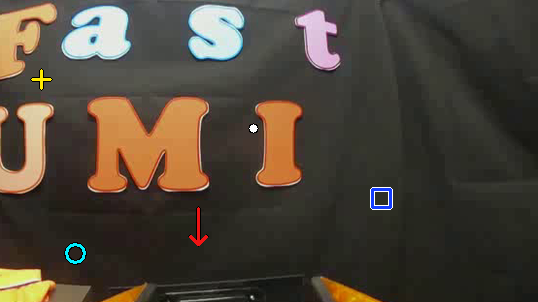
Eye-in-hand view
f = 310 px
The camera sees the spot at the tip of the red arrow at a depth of 92.7 centimeters.
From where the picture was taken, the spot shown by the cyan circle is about 78.3 centimeters away.
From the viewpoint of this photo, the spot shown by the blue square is 118.7 centimeters away.
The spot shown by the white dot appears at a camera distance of 102.2 centimeters.
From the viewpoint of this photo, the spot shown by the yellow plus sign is 77.7 centimeters away.
